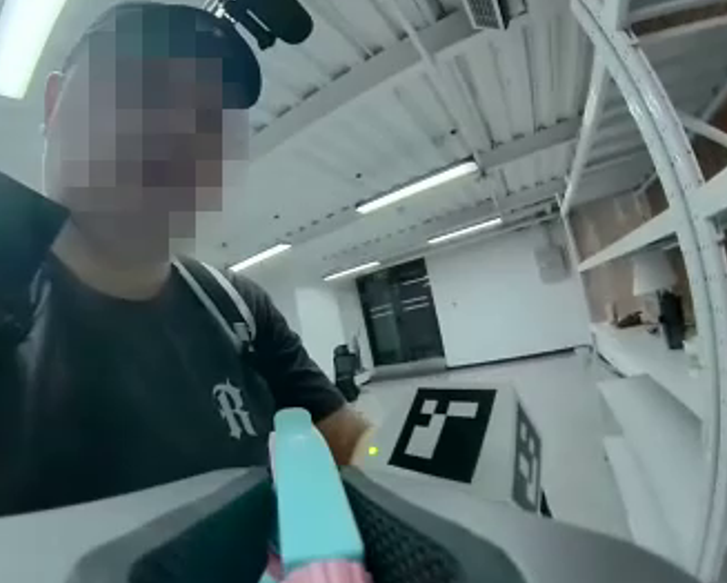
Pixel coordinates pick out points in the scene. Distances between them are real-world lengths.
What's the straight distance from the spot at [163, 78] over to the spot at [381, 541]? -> About 11.3 in apart.
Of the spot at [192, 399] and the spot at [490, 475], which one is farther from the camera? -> The spot at [192, 399] is further.
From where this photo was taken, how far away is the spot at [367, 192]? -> About 152.5 in.
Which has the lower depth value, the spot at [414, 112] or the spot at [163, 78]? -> The spot at [163, 78] is in front.
